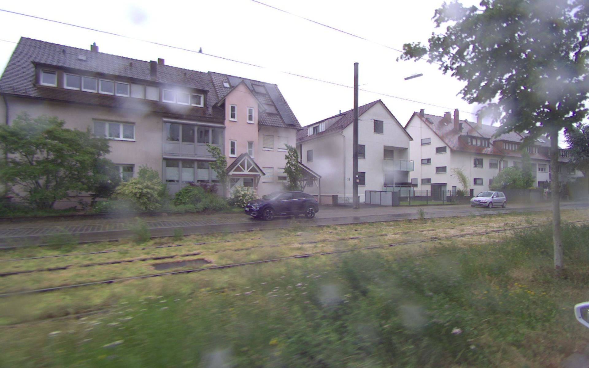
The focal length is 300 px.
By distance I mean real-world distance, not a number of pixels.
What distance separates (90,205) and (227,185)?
9322 millimetres

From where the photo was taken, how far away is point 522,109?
4.83 meters

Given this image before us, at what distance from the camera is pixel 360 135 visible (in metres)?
32.1

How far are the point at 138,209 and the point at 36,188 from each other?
4.65 meters

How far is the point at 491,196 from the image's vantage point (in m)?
27.3

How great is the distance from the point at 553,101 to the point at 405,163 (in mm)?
31557

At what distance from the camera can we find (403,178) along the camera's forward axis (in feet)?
118

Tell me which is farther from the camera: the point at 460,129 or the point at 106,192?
the point at 460,129

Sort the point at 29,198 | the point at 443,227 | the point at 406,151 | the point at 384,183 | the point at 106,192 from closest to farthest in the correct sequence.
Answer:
the point at 443,227 < the point at 29,198 < the point at 106,192 < the point at 384,183 < the point at 406,151

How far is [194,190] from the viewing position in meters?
19.7

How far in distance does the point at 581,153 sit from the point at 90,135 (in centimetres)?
6548

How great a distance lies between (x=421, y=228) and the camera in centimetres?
1122

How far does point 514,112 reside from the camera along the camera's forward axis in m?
4.80

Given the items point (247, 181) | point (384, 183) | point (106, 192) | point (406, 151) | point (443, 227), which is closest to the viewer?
point (443, 227)

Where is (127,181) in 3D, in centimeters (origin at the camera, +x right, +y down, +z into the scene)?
(-965, -28, 1718)

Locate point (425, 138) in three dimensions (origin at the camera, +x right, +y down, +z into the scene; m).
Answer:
(18.05, -6.37, 42.25)

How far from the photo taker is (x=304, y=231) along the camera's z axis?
1066 cm

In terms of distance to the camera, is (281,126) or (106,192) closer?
(106,192)

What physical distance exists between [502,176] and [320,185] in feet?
75.8

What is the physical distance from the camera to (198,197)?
19.9 metres

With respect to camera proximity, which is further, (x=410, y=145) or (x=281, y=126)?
(x=410, y=145)

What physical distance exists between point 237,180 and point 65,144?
11.3 m

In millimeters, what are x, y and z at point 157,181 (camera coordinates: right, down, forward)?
(-8853, -295, 19242)
